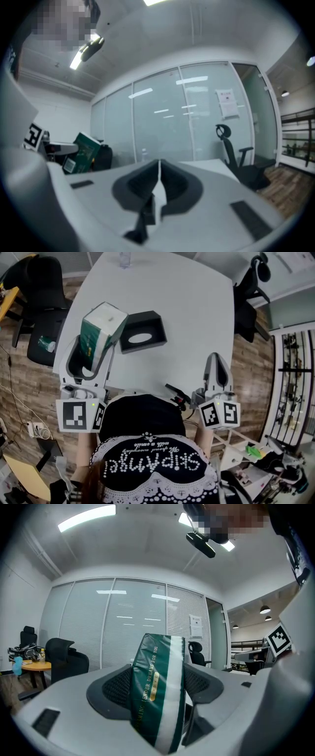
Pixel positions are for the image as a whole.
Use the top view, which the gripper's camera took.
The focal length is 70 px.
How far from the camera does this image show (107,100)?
74.89 inches

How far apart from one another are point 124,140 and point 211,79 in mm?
2100

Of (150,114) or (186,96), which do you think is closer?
(186,96)

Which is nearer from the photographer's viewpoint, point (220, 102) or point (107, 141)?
point (220, 102)

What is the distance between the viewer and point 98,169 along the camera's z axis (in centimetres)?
69.4

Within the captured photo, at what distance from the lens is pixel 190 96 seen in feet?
3.730

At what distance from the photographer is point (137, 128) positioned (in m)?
1.429

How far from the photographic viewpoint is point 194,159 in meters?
1.026

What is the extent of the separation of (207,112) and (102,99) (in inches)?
113.53

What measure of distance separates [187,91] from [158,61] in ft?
3.551

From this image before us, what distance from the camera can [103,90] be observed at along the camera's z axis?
2082mm

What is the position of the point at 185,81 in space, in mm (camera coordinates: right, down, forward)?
(462, -783, 1182)

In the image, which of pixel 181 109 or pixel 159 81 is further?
pixel 159 81

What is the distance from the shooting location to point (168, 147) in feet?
3.901

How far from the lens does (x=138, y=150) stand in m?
1.384

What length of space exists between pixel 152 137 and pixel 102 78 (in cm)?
317.2

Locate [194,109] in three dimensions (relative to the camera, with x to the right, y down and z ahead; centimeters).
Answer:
(55.5, -22.9, 109.9)
